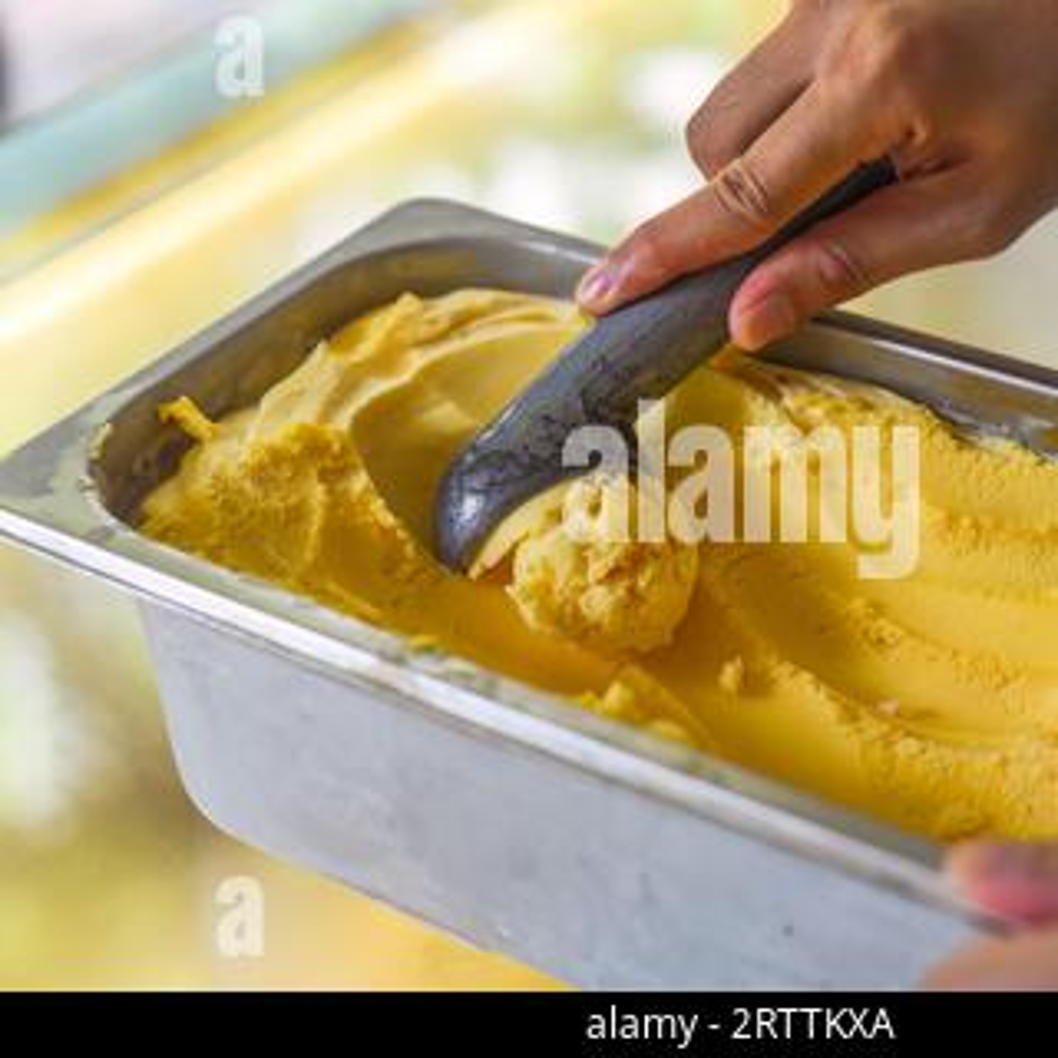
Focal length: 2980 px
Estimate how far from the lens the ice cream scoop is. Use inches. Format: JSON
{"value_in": 25.4}

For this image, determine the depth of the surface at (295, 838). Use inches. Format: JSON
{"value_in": 24.2}

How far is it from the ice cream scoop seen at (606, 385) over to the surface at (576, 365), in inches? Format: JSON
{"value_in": 0.3}

